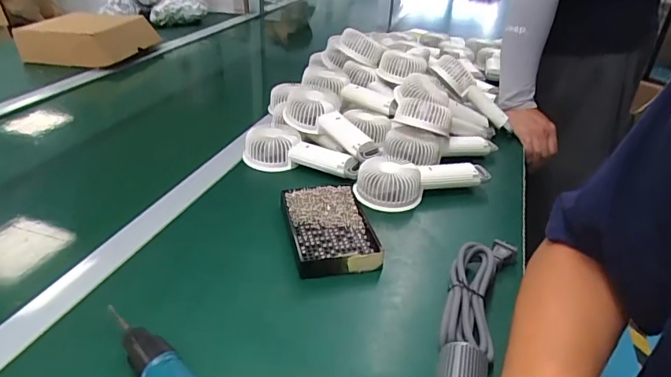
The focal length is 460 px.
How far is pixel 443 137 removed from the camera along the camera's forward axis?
0.680 metres

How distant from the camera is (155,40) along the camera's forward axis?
1.023m

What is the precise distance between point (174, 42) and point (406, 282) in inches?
42.28

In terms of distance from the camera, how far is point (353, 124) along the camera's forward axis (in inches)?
26.97

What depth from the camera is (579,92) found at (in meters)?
0.852

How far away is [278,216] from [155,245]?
0.153m

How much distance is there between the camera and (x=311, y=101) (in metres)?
0.684

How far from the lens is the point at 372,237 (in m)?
0.507

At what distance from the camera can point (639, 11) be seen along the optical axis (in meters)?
0.834

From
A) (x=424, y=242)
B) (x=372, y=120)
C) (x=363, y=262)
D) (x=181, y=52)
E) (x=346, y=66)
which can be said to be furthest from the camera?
(x=181, y=52)

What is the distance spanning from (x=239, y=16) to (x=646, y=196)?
127.8 centimetres

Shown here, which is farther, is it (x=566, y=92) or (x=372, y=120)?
(x=566, y=92)

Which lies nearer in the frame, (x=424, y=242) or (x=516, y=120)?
(x=424, y=242)

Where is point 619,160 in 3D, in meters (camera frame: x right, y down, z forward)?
(0.188, -0.018, 0.305)

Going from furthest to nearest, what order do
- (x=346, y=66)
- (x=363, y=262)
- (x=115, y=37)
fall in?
(x=115, y=37) → (x=346, y=66) → (x=363, y=262)

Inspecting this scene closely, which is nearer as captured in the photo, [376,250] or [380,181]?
[376,250]

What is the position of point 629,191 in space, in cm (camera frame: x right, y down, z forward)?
(18.4, 0.2, 28.9)

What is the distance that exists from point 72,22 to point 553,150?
3.094ft

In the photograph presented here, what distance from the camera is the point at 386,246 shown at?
0.521m

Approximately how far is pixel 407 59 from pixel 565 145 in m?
0.362

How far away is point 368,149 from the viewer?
2.109 feet

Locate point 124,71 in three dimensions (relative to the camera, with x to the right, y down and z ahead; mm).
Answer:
(-460, -255, 1000)

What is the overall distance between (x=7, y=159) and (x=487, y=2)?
230.2 centimetres
